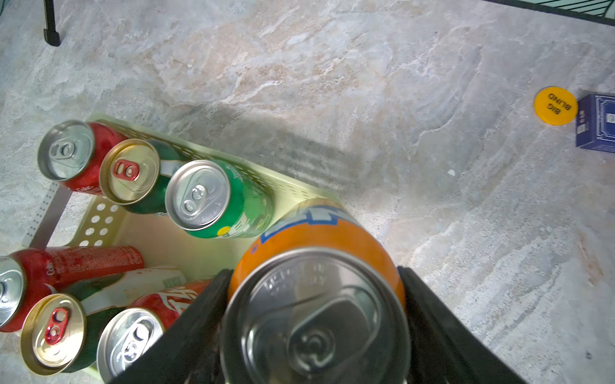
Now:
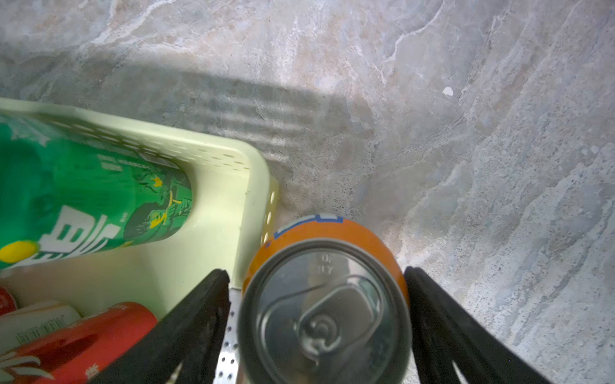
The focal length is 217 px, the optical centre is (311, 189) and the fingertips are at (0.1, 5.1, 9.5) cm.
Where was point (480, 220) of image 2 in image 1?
[465, 263]
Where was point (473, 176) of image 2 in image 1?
[463, 232]
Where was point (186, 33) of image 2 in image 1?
[282, 105]
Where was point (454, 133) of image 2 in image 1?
[453, 201]
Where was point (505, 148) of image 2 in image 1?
[487, 217]
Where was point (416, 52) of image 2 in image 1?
[432, 143]
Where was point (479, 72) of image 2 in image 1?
[474, 163]
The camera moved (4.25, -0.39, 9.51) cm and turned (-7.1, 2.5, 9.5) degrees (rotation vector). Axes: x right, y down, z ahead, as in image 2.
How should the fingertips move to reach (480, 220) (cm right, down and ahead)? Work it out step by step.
Match in image 1: (465, 263)
Lens distortion: small
With the camera's turn undone = (465, 263) rotated by (7.1, -2.5, -9.5) degrees = (455, 209)
Parallax in x = 455 − 480 = -25 px
Pixels from centre = 455 − 311 = 144 px
Depth = (focal length × move right − pixels from centre × move ahead) ÷ parallax = (217 × 4.25 − 144 × 9.51) ÷ (-25) = (922.25 − 1369.44) ÷ (-25) = -447.19 ÷ (-25) = 17.9 cm
Right of the camera ≈ 14.0 cm
Down from the camera ≈ 2.4 cm
From the fingertips = (right, down, depth) − fingertips = (14.0, 2.4, 17.9) − (0.1, 5.1, 9.5) = (13.9, -2.7, 8.4) cm
If I closed now, would that point be between the fingertips? no
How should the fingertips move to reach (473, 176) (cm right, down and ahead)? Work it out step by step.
Match in image 1: (463, 232)
Lens distortion: small
With the camera's turn undone = (463, 232) rotated by (7.1, -2.5, -9.5) degrees = (451, 180)
Parallax in x = 451 − 473 = -22 px
Pixels from centre = 451 − 311 = 140 px
Depth = (focal length × move right − pixels from centre × move ahead) ÷ parallax = (217 × 4.25 − 140 × 9.51) ÷ (-22) = (922.25 − 1331.4) ÷ (-22) = -409.15 ÷ (-22) = 18.6 cm
Right of the camera = (x − centre x) × depth ÷ focal length = (473 − 311) × 18.6 ÷ 217 = 13.9 cm
Down from the camera = (y − centre y) × depth ÷ focal length = (176 − 189) × 18.6 ÷ 217 = -1.1 cm
From the fingertips = (right, down, depth) − fingertips = (13.9, -1.1, 18.6) − (0.1, 5.1, 9.5) = (13.8, -6.2, 9.1) cm
If I closed now, would that point be between the fingertips? no
